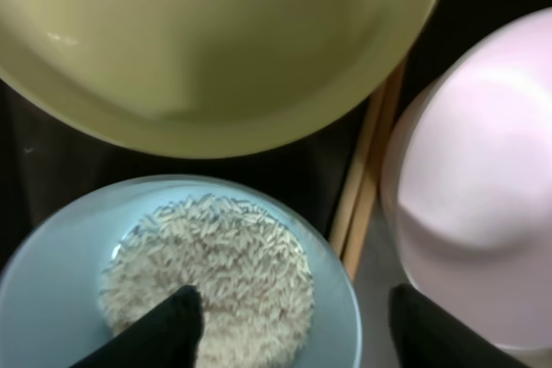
> Along the direction of approach, how far does the light blue bowl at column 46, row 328 lie ahead of the tips?
0.9 inches
> which way to nudge the arm for the light blue bowl, left or right
1. left
2. right
1
